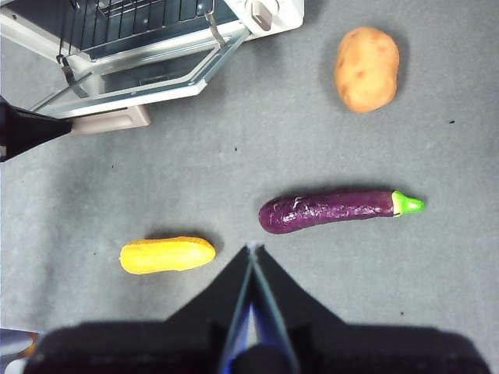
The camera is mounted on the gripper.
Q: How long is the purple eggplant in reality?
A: Around 15.5 centimetres, longest side.
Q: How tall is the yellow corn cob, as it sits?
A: Its top is 4.5 centimetres up.
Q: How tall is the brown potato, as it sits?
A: It stands 5.4 centimetres high.
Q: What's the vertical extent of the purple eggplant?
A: It's 4.2 centimetres tall.
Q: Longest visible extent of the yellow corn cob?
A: 12.8 centimetres.
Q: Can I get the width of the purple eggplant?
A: 3.2 centimetres wide.
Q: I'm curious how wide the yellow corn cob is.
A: Probably around 3.8 centimetres.
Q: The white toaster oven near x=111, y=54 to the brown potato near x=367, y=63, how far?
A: That's roughly 35.7 centimetres.
